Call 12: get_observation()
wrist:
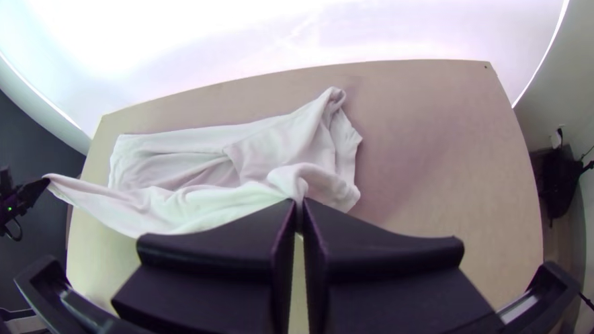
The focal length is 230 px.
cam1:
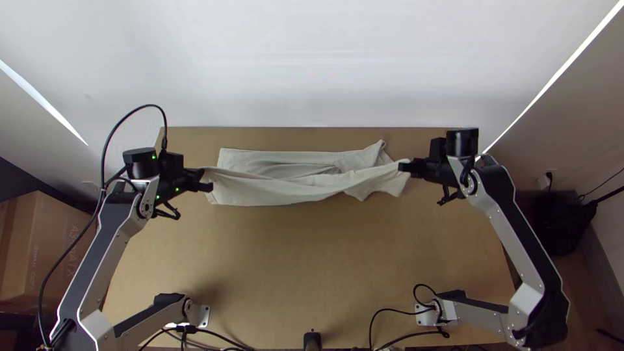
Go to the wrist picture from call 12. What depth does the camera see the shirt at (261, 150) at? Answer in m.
0.356
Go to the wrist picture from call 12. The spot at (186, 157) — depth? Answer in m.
0.401
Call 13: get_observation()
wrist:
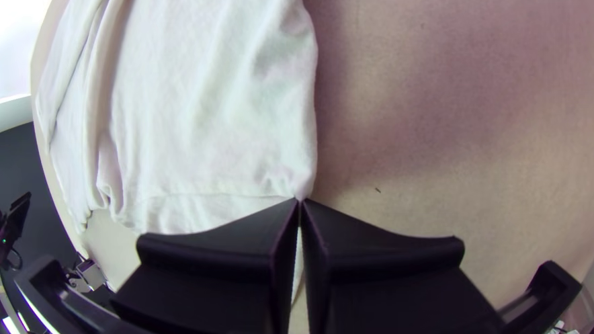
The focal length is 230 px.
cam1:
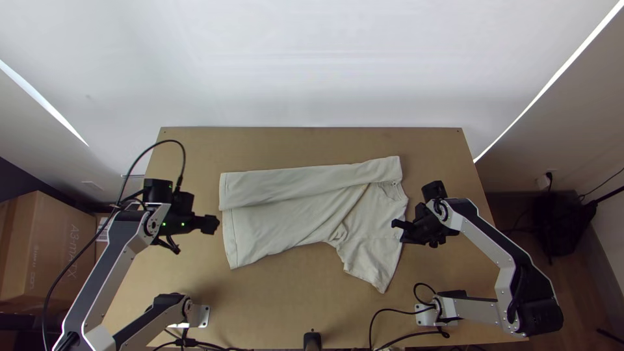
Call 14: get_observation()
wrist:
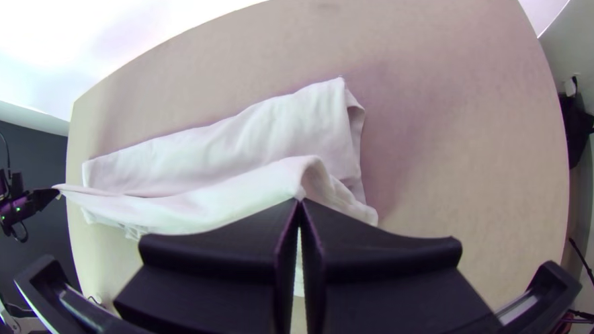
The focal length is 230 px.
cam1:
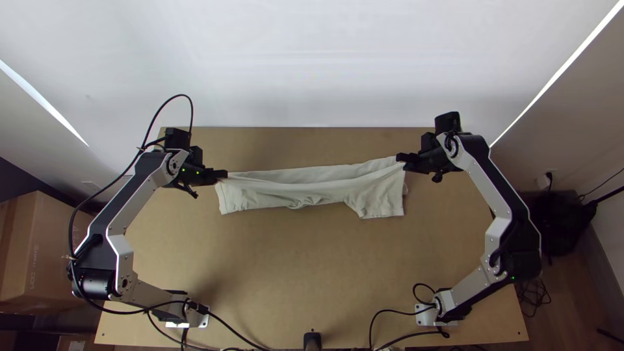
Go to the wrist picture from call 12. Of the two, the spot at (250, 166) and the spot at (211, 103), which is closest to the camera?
spot at (250, 166)
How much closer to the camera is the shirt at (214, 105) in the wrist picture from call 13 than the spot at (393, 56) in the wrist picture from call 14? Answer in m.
0.099
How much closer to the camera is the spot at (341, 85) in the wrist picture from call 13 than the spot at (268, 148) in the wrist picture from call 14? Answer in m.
0.108
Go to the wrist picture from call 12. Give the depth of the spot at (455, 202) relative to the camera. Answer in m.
0.264
